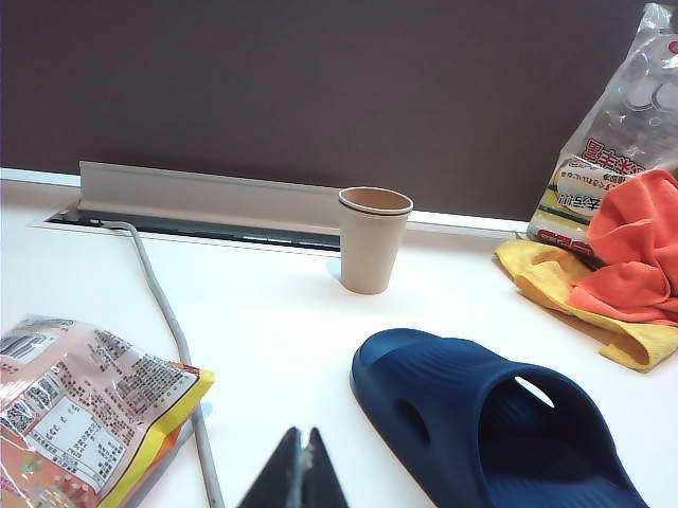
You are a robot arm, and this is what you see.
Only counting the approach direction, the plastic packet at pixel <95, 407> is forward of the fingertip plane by 4.3 inches.
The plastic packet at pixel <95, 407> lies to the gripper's left.
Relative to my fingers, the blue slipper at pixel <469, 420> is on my right.
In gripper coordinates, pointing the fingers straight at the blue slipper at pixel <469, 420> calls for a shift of 2.9 inches right and 5.2 inches down.
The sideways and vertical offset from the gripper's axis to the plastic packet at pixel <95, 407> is 4.9 inches left and 4.7 inches down.
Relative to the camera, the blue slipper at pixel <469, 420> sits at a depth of 10.3 inches.
